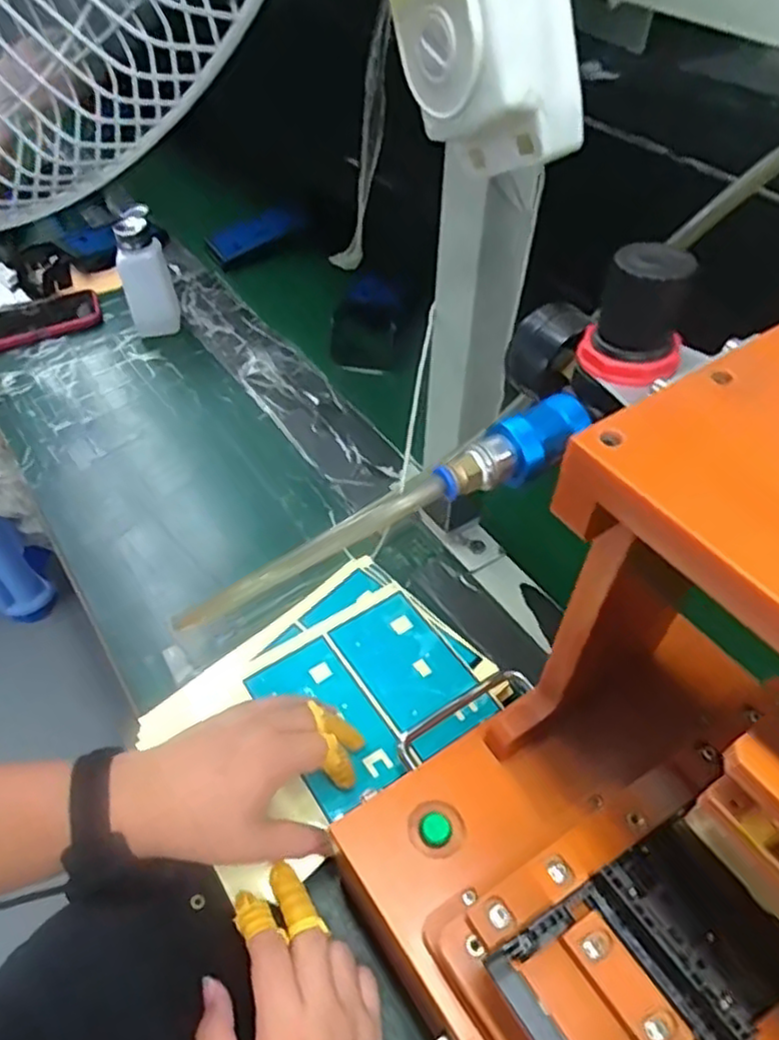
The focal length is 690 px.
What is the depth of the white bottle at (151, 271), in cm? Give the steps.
Edges: (126, 210), (165, 336)
Real size ≈ 15.3 cm
Size in pixels = √((165 − 126)² + (336 − 210)²) = 132 px
Distance from the camera = focal length × real size ÷ size in pixels = 690 × 15.3 ÷ 132 = 80.0 cm
